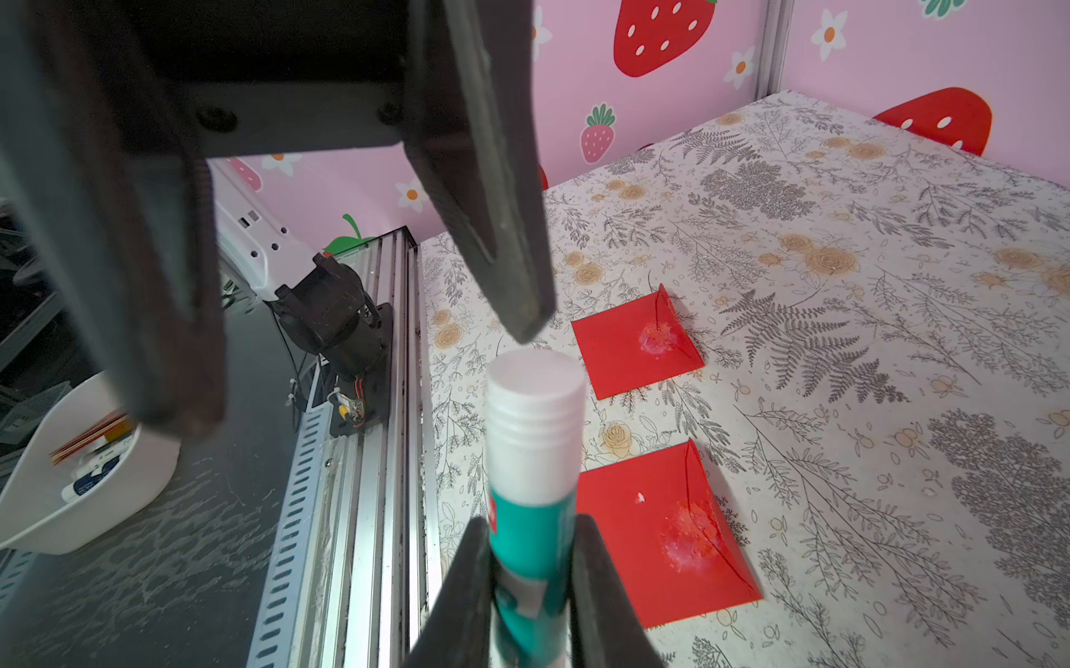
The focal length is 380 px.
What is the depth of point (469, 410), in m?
0.420
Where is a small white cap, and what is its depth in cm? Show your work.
Position in the image: (536, 381)
Edge pixels: (486, 424), (582, 429)
Span in pixels = sqrt((582 - 486)^2 + (429 - 424)^2) = 96 px
Physical span: about 1.9 cm
Distance from the camera = focal length * physical span / span in pixels = 380 * 1.9 / 96 = 7.5 cm
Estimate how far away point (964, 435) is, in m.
0.280
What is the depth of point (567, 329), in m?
0.456
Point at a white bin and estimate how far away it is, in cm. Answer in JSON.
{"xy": [128, 490], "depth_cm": 43.0}
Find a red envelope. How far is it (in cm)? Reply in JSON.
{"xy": [648, 499], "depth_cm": 31.0}
